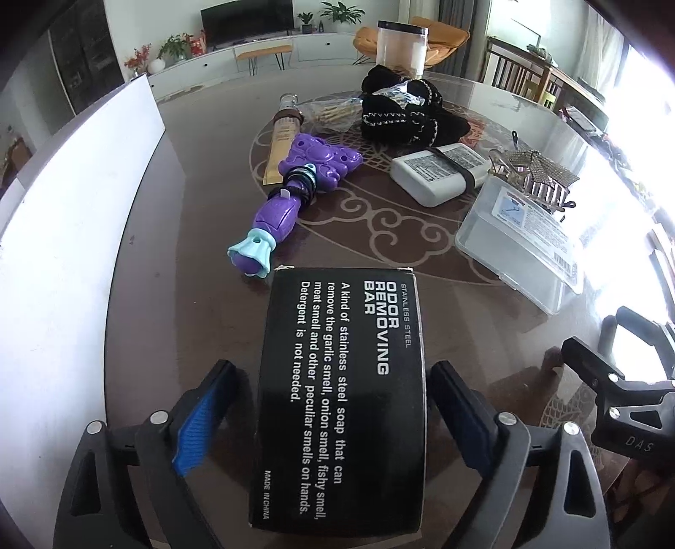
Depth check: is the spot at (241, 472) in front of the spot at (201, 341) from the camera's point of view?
Yep
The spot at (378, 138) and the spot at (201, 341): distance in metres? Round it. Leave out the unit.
0.21
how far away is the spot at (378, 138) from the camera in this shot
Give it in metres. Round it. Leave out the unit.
0.20
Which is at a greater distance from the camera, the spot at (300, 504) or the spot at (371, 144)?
spot at (371, 144)
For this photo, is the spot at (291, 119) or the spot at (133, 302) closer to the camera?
spot at (133, 302)
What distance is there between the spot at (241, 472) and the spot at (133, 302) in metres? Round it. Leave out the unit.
0.13
